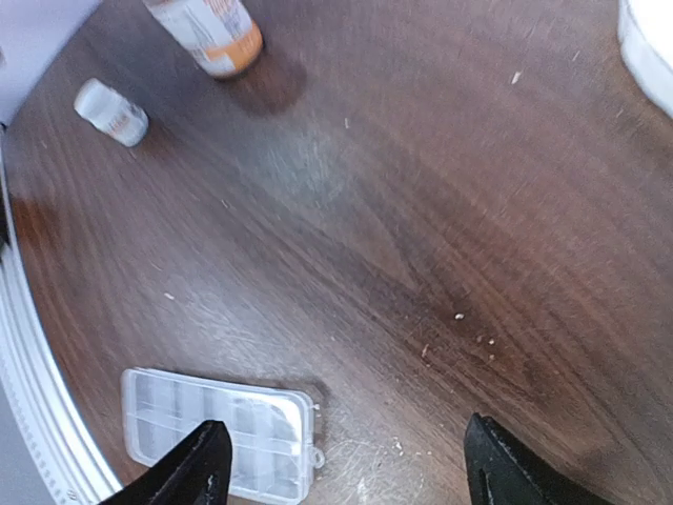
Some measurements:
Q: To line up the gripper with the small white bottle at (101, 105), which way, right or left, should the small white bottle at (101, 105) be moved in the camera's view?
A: right
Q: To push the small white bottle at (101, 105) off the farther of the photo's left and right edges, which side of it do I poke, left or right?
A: left
